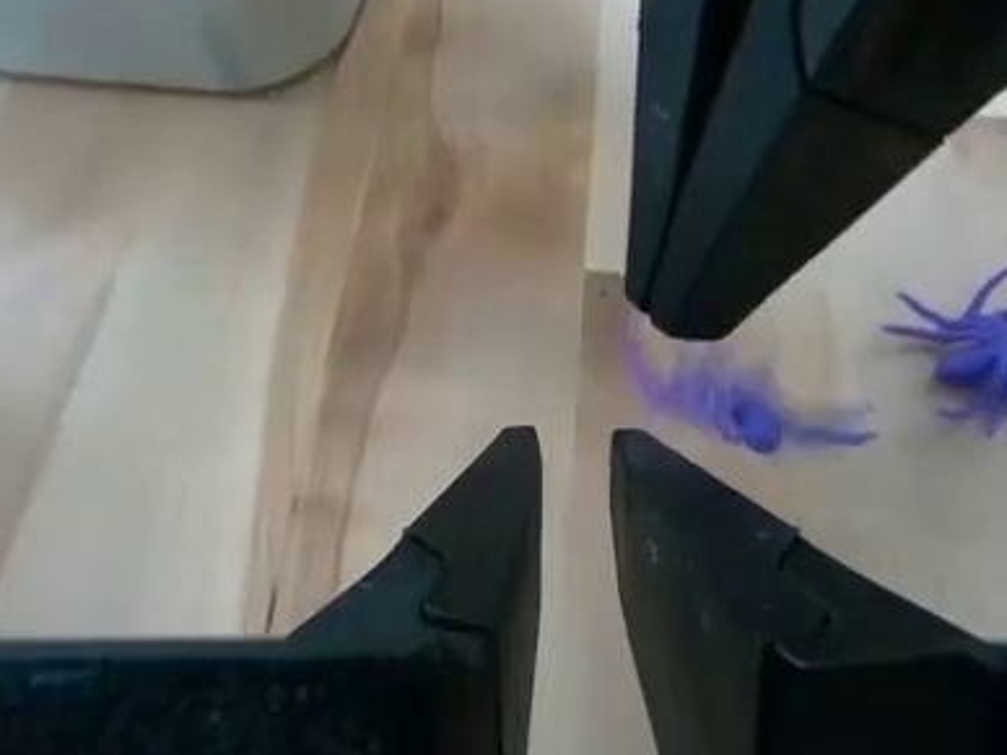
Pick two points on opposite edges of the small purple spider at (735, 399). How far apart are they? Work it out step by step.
Actual span ≈ 3.9 cm
Edge pixels: (626, 356), (851, 446)
Span in the image = √((851 − 626)² + (446 − 356)²) = 242 px
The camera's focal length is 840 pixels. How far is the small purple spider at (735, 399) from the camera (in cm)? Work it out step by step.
Distance = focal length × actual span / span in the image = 840 × 3.9 / 242 = 13.5 cm
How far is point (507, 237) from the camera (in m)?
0.160
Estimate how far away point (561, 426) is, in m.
0.139
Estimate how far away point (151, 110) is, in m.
0.180
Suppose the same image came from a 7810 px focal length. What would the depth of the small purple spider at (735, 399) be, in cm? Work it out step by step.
Distance = focal length × actual span / span in the image = 7810 × 3.9 / 242 = 125.9 cm
